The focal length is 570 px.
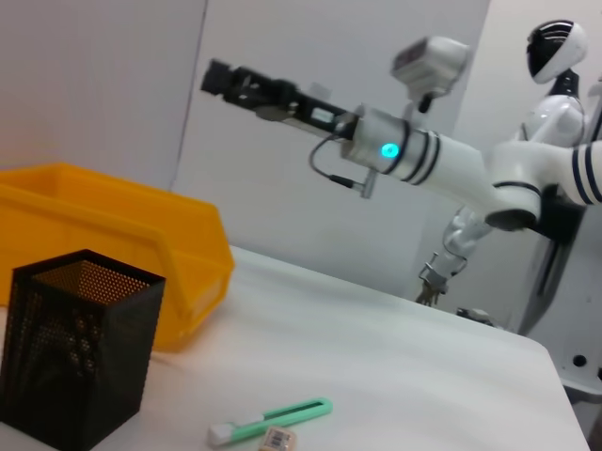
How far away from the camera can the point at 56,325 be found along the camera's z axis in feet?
1.185

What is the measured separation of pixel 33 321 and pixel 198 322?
19.2cm

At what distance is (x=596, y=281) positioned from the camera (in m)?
1.953

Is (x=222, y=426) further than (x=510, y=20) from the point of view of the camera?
No

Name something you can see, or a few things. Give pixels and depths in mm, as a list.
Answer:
- pen holder (77,353): 361 mm

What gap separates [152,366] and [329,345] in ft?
0.684

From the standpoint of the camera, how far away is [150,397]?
46.1 centimetres

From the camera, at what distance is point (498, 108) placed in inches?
97.00

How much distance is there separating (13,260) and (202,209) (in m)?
0.187

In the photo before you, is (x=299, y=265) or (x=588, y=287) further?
(x=588, y=287)

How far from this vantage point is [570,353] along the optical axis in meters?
2.028

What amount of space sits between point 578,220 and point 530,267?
0.900 feet

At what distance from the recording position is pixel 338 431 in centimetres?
47.7

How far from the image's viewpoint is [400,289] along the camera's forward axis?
0.907m

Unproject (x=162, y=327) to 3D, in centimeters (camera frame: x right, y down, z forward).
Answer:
(-11.9, 9.0, 51.6)

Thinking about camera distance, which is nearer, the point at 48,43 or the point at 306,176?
the point at 48,43

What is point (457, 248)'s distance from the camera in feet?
6.776

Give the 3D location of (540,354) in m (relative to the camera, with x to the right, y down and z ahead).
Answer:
(0.324, 0.168, 0.764)
